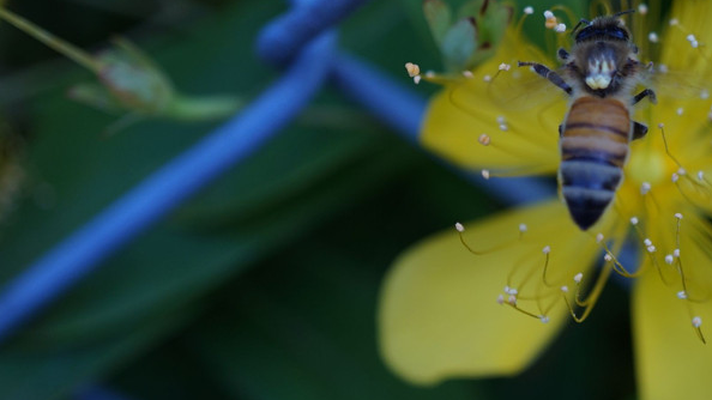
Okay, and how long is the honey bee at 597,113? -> Approximately 1.4 centimetres.
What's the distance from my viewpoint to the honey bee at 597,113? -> Roughly 9.4 centimetres.
